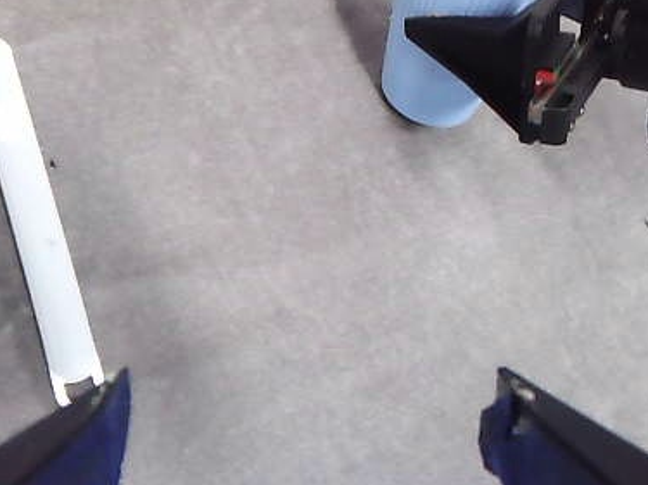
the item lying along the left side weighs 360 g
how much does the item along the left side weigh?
it weighs 360 g.
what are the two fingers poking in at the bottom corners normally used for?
gripping and picking things up
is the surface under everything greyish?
yes, it's grey
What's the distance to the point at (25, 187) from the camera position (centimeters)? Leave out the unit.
32.4
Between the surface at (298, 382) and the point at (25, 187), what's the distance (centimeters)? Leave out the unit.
14.2
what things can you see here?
a long white bar, a light blue cup-like object, a black gripper-like part, two gripper fingertips
